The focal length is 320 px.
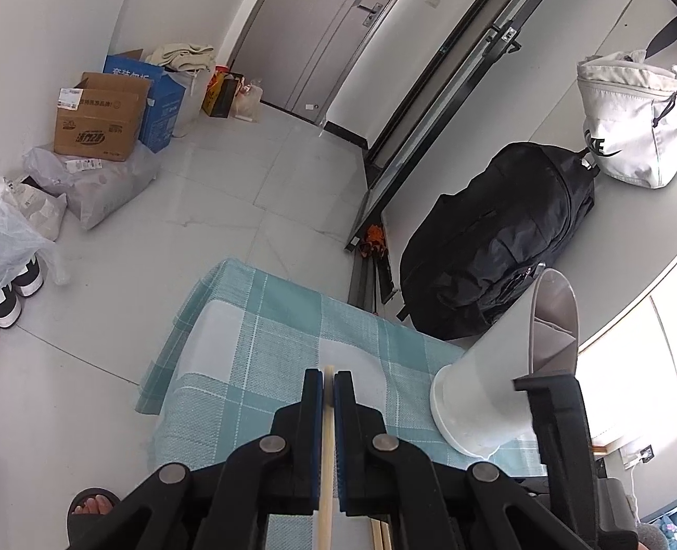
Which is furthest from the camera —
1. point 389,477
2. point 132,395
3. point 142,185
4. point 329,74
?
point 329,74

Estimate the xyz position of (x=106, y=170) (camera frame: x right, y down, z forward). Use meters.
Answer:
(-0.647, -0.314, 0.698)

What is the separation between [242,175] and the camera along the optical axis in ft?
4.113

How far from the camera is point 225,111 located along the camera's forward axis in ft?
5.162

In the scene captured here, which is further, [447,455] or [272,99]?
[272,99]

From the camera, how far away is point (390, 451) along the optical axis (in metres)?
0.072

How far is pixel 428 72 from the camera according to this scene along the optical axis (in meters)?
1.712

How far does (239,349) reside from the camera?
0.783 ft

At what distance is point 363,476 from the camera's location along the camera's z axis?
0.216ft

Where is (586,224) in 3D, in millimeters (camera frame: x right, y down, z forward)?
(466, -107, 466)

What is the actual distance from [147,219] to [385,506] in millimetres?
985

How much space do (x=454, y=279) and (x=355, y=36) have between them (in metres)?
2.100

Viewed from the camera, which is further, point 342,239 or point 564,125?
point 342,239

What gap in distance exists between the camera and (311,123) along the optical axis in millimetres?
2258

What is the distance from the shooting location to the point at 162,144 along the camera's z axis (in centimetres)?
107.5

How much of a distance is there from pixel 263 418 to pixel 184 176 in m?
1.095

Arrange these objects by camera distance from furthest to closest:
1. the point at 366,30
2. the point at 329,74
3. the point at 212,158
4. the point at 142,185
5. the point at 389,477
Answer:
the point at 329,74, the point at 366,30, the point at 212,158, the point at 142,185, the point at 389,477

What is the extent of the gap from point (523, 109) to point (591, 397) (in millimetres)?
794

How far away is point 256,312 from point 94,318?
545 mm

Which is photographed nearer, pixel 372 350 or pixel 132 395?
pixel 372 350

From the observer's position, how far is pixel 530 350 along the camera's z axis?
0.214 meters

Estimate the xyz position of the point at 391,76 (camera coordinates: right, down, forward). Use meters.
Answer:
(0.392, -1.441, 1.975)

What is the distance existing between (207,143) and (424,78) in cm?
140.7
